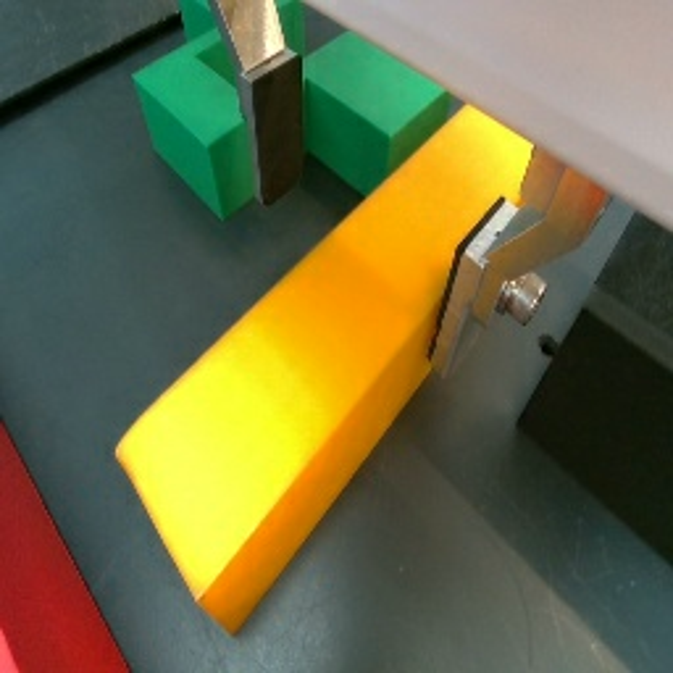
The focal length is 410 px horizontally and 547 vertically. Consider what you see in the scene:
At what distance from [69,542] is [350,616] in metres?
0.087

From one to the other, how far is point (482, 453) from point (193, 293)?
12.0 centimetres

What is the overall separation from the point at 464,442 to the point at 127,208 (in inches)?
6.58

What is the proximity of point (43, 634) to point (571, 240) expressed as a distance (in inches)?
4.95

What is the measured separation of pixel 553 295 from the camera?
16.8 centimetres

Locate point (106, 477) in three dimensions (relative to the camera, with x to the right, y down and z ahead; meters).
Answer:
(-0.073, 0.034, 0.134)

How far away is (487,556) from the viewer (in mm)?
122

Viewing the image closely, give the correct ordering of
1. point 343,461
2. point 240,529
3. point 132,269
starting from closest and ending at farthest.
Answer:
point 240,529
point 343,461
point 132,269

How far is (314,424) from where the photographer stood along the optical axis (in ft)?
0.370

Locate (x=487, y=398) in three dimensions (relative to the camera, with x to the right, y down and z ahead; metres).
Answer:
(0.057, 0.016, 0.147)

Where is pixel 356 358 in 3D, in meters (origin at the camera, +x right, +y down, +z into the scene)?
(0.008, 0.004, 0.121)

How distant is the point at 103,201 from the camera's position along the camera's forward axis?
0.643 ft

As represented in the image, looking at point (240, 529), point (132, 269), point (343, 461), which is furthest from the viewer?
point (132, 269)

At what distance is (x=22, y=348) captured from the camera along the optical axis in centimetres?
15.7

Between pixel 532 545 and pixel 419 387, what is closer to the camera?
pixel 532 545

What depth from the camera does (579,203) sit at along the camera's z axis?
0.088m

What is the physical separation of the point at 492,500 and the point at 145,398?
4.77 inches

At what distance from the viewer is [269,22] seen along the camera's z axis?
126mm

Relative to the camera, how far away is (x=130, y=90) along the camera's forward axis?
0.240m

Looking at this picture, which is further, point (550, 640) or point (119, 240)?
point (119, 240)

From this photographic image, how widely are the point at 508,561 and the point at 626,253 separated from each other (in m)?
0.100

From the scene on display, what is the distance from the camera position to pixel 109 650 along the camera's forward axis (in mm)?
102

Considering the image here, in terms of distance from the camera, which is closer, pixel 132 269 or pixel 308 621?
pixel 308 621
